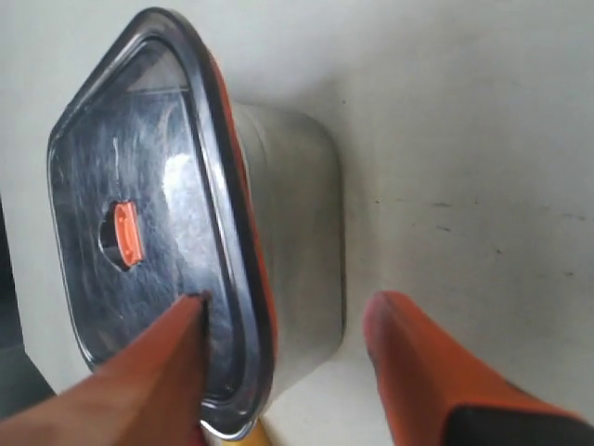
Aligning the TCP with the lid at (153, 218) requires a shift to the left.
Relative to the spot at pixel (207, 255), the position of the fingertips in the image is lower.
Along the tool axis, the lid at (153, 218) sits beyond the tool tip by 0.071 m.
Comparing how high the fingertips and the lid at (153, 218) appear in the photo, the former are lower.
